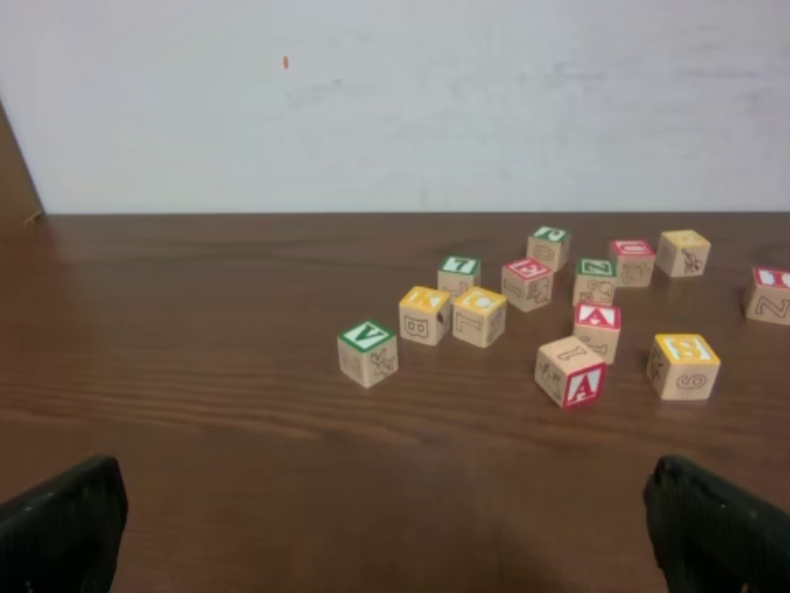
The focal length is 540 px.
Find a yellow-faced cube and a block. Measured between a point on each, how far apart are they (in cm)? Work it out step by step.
Yellow-faced cube: pixel (481, 305), depth: about 38.7 cm
Block: pixel (571, 368), depth: about 32.3 cm
Offset in the image plane: about 5.7 cm
Depth offset = 38.7 - 32.3 = 6.4 cm
Total distance = sqrt(offset in the image plane^2 + depth offset^2) = sqrt(5.7^2 + 6.4^2) = 8.6 cm
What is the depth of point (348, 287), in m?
0.483
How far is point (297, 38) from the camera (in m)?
0.542
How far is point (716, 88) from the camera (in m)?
0.514
